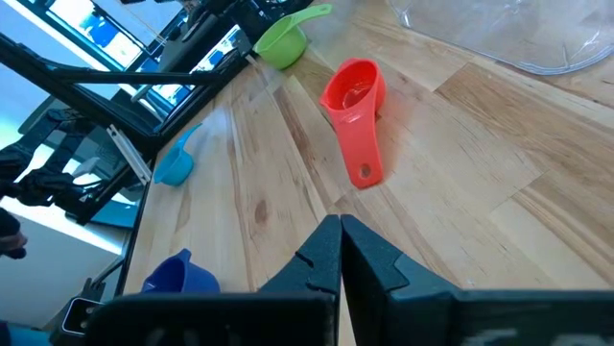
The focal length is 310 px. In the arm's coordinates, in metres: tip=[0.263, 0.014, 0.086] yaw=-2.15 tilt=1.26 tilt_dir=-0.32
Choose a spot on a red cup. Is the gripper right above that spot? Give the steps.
Red cup: pixel (357, 106)
Going straight down, the gripper lands at: (450, 317)
Error right in the picture ≈ -0.013 m
Error up in the picture ≈ 0.175 m
Picture right, in the arm's axes = (cos(yaw), sin(yaw)) = (cos(-2.15), sin(-2.15)) = (-0.547, -0.837)
Picture up, in the arm's axes = (-sin(yaw), cos(yaw)) = (0.837, -0.547)
Move = error right · picture right + error up · picture up = -0.013 · (-0.547, -0.837) + 0.175 · (0.837, -0.547) = (0.154, -0.085) m
Goal = tip + move = (0.263, 0.014) + (0.154, -0.085) = (0.417, -0.071) m
Distance to move = √(0.154² + (-0.085)²) = 0.176 m
Lined up (within 0.02 m)? 0.176 ≥ 0.02, so no
